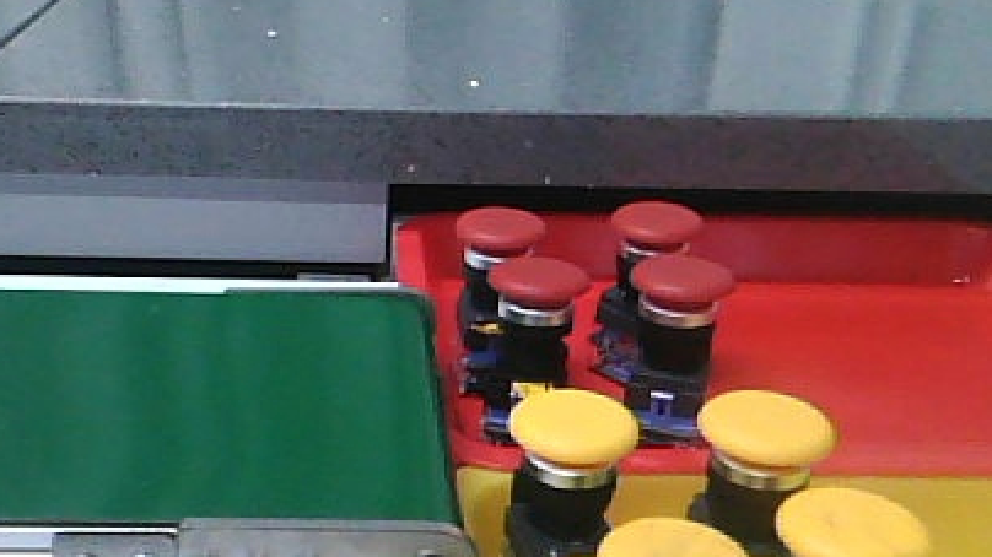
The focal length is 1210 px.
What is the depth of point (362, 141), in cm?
59.8
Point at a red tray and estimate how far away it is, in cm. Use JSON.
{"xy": [958, 352], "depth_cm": 56.4}
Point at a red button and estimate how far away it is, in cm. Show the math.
Location: (538, 283)
Endpoints: (489, 284), (588, 284)
Size in the image = 588 - 489 = 99 px
Real size ≈ 3.6 cm
Distance from the camera = focal length · real size / size in the image = 1210 · 3.6 / 99 = 44.0 cm
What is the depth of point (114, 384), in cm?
39.1
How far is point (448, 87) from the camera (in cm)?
62.9
